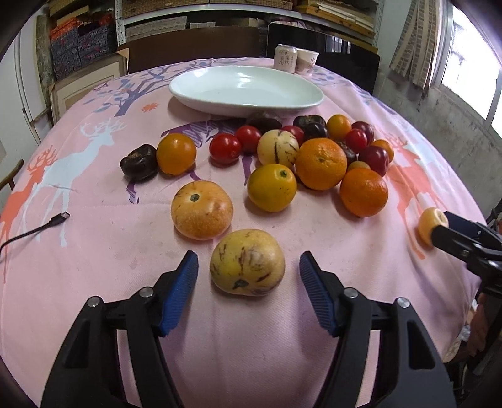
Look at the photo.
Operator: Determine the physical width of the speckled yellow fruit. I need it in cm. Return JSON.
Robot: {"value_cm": 4.0}
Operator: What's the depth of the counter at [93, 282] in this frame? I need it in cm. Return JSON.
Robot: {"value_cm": 10.0}
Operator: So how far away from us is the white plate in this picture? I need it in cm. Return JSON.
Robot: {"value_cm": 30.6}
